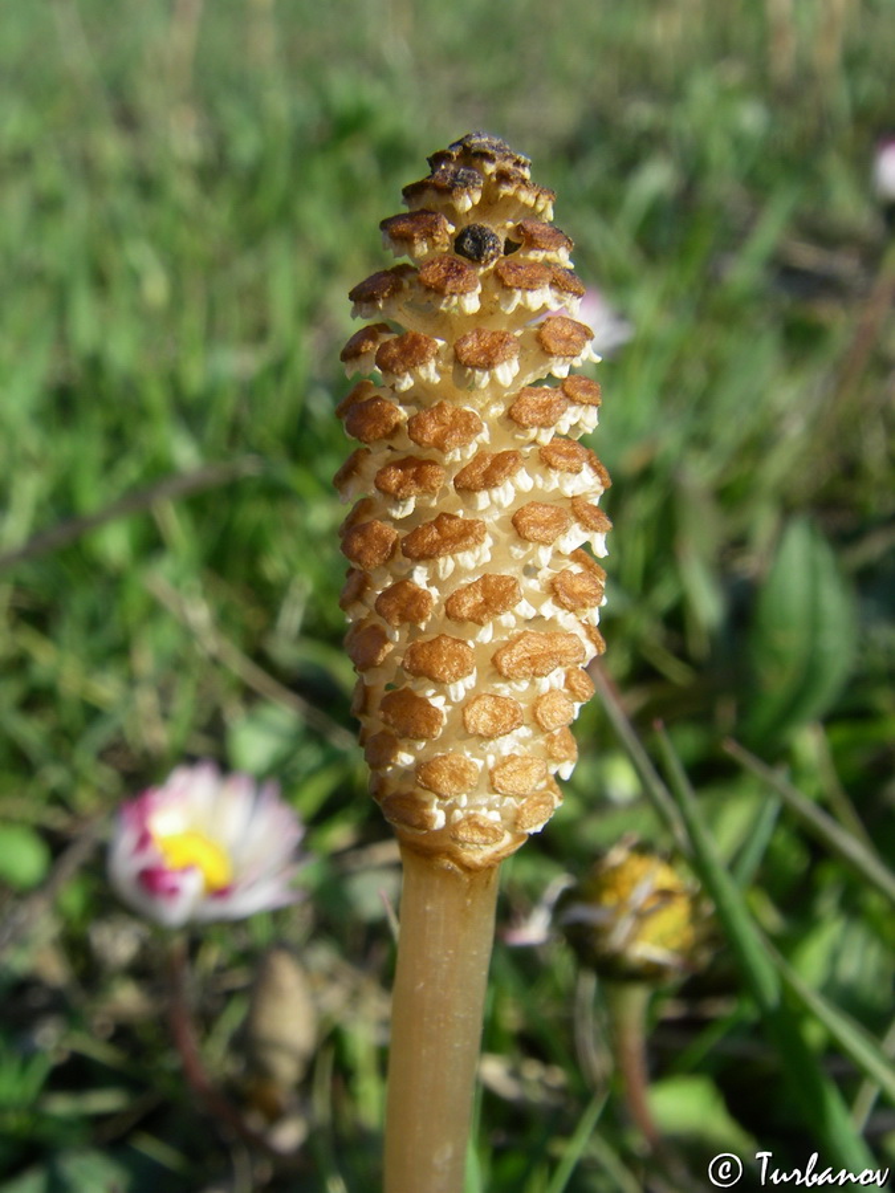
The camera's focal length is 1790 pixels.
How far away from the viewer does the brown hexagonal scale seen at column 537, row 654 sit? (Unit: cm)
About 7.7 centimetres.
How far away from the viewer does the yellow flower center seen at column 196, row 856 sit? (Unit: cm)
About 12.7 centimetres.
How far away from the viewer does the green grass blade seen at column 767, row 988 sit? (Unit: cm)
About 9.7 centimetres.
How far away from the viewer does the plant stem seen at column 194, row 1055 sit? (Unit: cm)
About 11.7 centimetres.
How far away from the viewer does point column 818, row 948 sit? (Unit: cm)
About 12.1 centimetres.
How far away from the viewer does point column 692, row 525 sit? (Unit: cm)
About 15.6 centimetres.
Along the viewing direction, how far away is point column 393, row 381? (Unit: cm)
About 7.6 centimetres.
distance from camera to point column 759, row 707? (Unit: cm)
About 14.1 centimetres.
